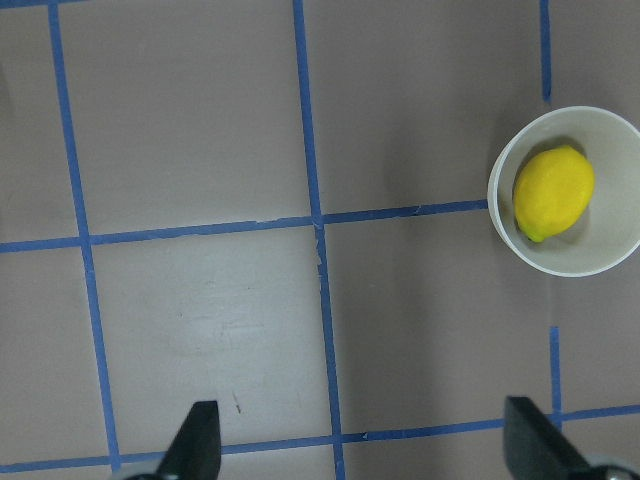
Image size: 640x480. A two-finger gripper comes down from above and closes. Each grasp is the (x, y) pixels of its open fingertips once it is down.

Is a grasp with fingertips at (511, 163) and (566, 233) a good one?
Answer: Yes

